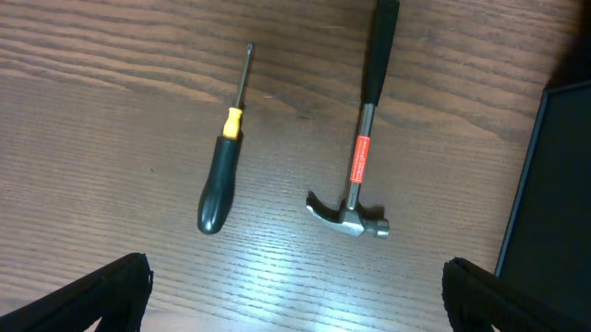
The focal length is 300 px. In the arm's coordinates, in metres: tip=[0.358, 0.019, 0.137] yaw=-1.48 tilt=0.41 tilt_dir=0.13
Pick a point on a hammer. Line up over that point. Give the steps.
Hammer: at (355, 184)
Spot straight below the gripper: (299, 198)
Gap right in the image ≈ 0.042 m
Gap up in the image ≈ 0.013 m
Image right, in the arm's axes = (cos(yaw), sin(yaw)) = (cos(-1.48), sin(-1.48)) = (0.091, -0.996)
Image up, in the arm's axes = (-sin(yaw), cos(yaw)) = (0.996, 0.091)
Move = gap right · image right + gap up · image up = 0.042 · (0.091, -0.996) + 0.013 · (0.996, 0.091) = (0.017, -0.041) m
New position = tip + move = (0.358, 0.019) + (0.017, -0.041) = (0.375, -0.022) m
Length of the move = √(0.017² + (-0.041)²) = 0.044 m
Lined up before moving (within 0.02 m)? 0.044 ≥ 0.02, so no
